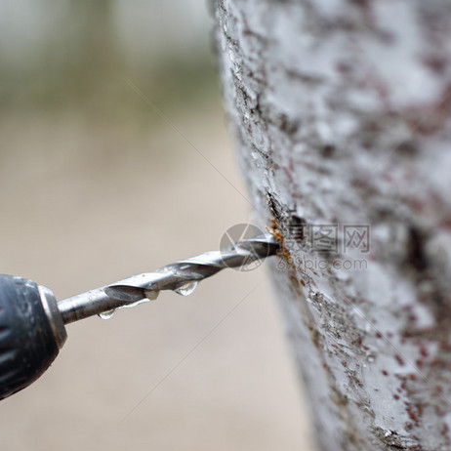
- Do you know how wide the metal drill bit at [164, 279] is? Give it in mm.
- 7 mm.
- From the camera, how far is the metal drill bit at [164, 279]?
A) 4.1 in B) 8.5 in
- B)
